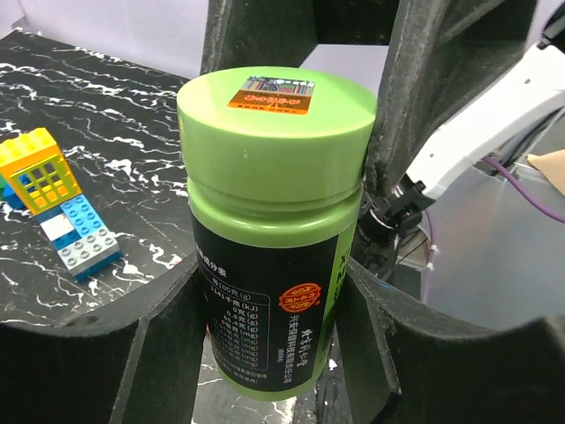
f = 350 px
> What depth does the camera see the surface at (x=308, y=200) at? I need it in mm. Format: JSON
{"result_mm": 74}
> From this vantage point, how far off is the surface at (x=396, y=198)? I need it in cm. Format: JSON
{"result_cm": 45.1}
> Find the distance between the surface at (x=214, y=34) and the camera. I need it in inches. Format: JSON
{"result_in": 4.0}
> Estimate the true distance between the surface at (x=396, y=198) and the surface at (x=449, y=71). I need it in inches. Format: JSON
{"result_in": 14.5}
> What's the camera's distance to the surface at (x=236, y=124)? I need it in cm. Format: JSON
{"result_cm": 6.7}
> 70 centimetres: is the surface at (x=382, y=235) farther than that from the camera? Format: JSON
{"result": false}
